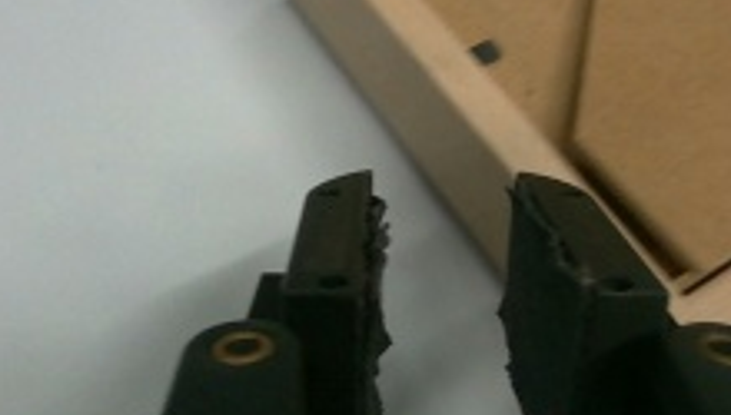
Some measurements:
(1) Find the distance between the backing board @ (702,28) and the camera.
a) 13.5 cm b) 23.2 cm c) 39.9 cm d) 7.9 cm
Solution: a) 13.5 cm
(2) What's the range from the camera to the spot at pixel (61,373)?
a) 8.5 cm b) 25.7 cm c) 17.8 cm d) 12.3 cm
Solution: d) 12.3 cm
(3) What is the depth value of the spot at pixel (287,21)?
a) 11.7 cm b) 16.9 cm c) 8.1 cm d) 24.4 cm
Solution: b) 16.9 cm
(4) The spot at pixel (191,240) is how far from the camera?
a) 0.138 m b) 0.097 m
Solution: a) 0.138 m
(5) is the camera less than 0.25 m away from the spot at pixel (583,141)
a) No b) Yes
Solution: b) Yes
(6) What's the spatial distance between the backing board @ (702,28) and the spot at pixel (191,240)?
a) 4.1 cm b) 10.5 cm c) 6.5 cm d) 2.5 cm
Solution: b) 10.5 cm
